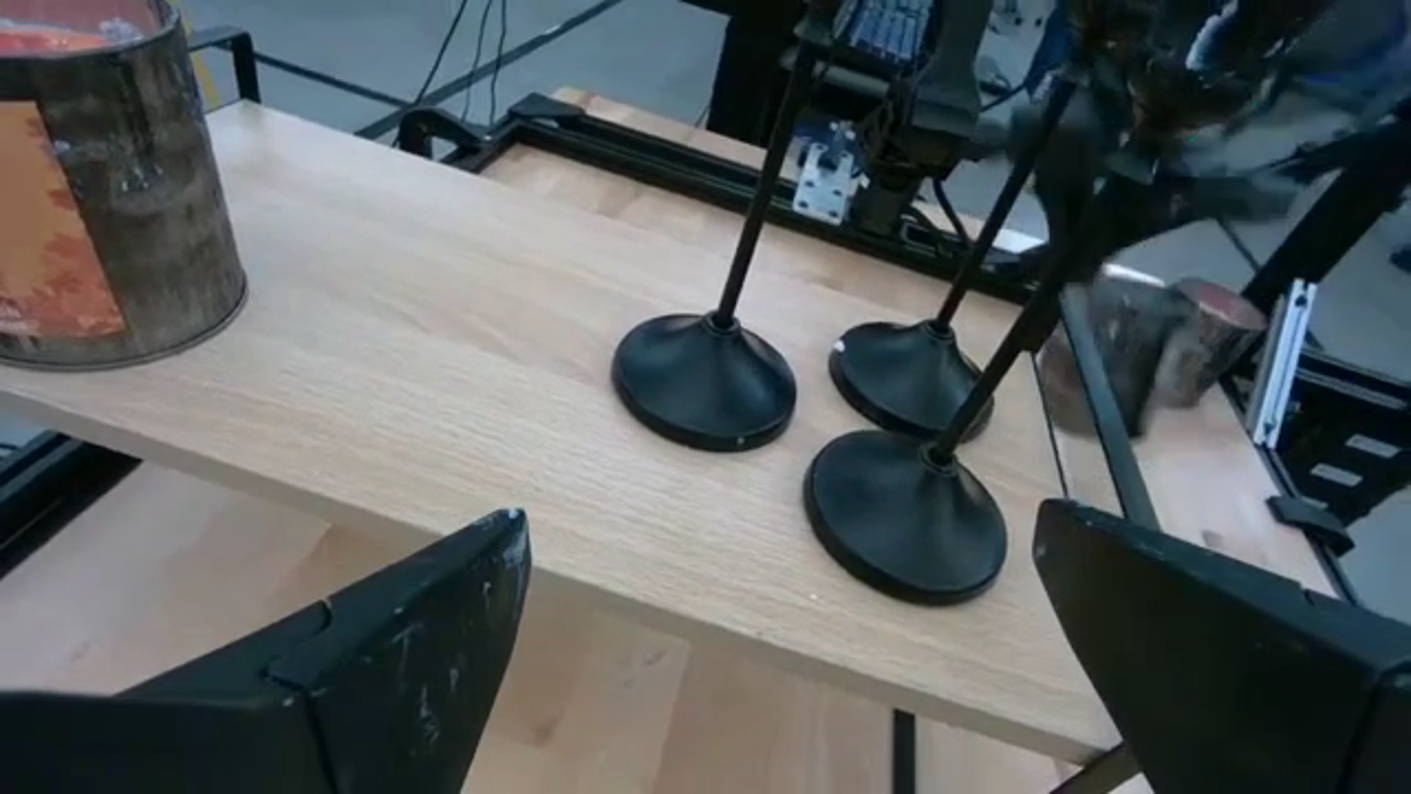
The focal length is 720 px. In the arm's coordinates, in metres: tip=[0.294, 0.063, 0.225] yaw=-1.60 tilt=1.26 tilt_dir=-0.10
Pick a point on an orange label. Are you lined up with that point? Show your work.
Orange label: at (56, 296)
Where the gripper would land if lowered vertically: (675, 770)
Gap right in the image ≈ -0.178 m
Gap up in the image ≈ 0.091 m
Image right, in the arm's axes = (cos(yaw), sin(yaw)) = (cos(-1.60), sin(-1.60)) = (-0.029, -1.000)
Image up, in the arm's axes = (-sin(yaw), cos(yaw)) = (1.000, -0.029)
Move = gap right × image right + gap up × image up = -0.178 × (-0.029, -1.000) + 0.091 × (1.000, -0.029) = (0.096, 0.175) m
Target = tip + move = (0.294, 0.063) + (0.096, 0.175) = (0.390, 0.238) m
Distance to move = √(0.096² + 0.175²) = 0.200 m
Lined up (within 0.02 m)? 0.200 ≥ 0.02, so no
